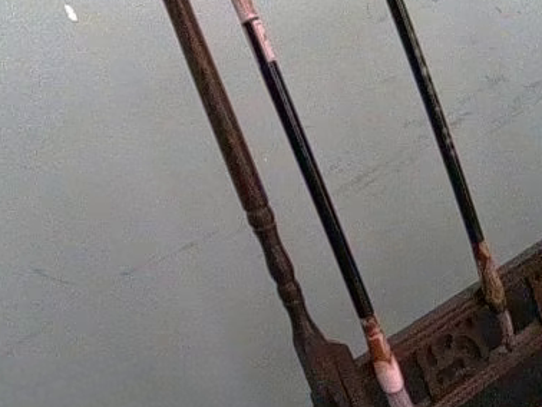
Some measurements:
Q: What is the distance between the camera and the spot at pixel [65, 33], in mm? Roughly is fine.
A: 367mm
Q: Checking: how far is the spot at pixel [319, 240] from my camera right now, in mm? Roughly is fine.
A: 462mm
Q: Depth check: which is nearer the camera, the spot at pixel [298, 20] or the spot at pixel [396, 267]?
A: The spot at pixel [298, 20]
